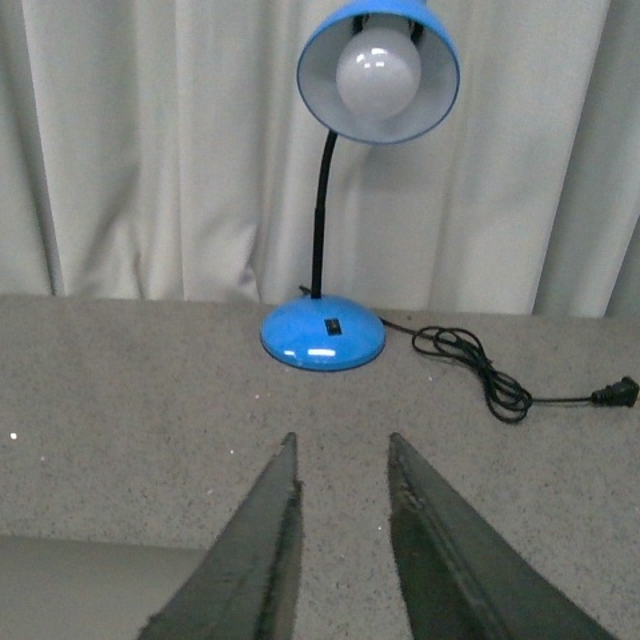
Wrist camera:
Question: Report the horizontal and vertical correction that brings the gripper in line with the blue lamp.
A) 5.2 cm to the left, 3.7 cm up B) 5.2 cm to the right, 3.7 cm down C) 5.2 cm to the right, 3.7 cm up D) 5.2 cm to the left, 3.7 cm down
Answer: C)

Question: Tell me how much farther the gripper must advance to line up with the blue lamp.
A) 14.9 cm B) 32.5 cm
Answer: B)

